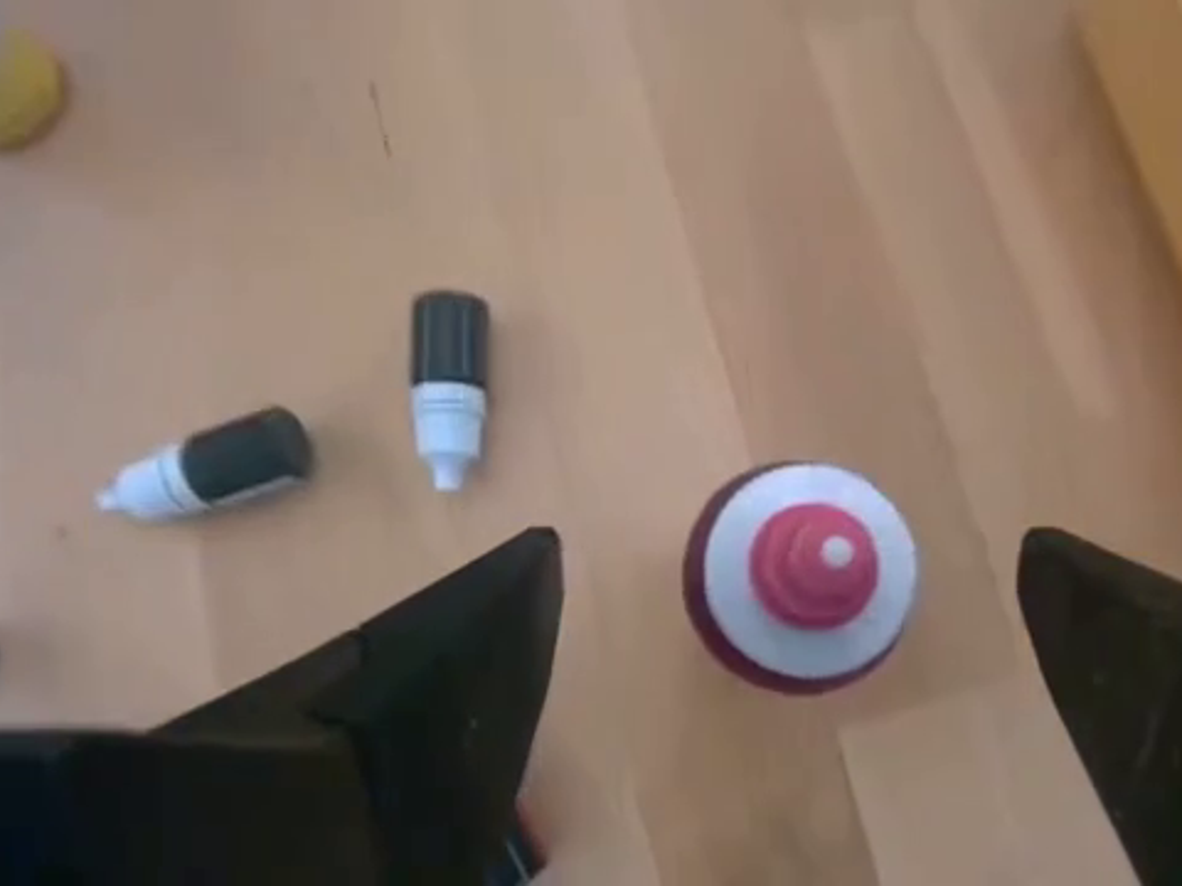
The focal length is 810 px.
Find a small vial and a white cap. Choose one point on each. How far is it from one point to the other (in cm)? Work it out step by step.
Small vial: pixel (242, 458), depth ≈ 18.8 cm
White cap: pixel (444, 402), depth ≈ 18.9 cm
Offset across the image ≈ 5.0 cm
Depth offset = 18.9 - 18.8 = 0.1 cm
Total distance = √(offset across the image² + depth offset²) = √(5.0² + 0.1²) = 5.0 cm
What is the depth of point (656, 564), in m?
0.196
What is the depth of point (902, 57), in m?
0.223
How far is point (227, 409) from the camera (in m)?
0.207
